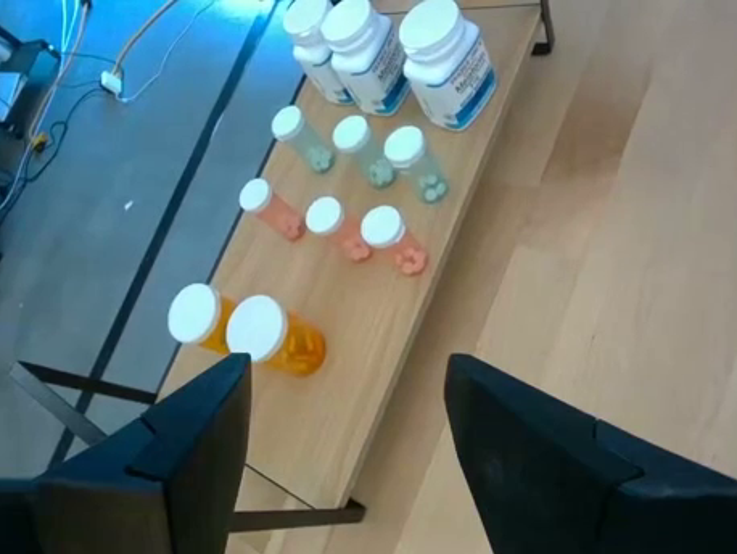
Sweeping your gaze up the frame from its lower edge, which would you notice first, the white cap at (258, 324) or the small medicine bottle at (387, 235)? the white cap
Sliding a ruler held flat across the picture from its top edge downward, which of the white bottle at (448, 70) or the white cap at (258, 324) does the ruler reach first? the white bottle
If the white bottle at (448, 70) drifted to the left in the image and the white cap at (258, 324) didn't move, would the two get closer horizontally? yes
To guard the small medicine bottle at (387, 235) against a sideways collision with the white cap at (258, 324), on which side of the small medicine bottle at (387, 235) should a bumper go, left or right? left
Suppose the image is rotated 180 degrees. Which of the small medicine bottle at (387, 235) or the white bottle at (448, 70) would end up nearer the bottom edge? the white bottle
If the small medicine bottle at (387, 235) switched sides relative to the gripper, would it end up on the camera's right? no
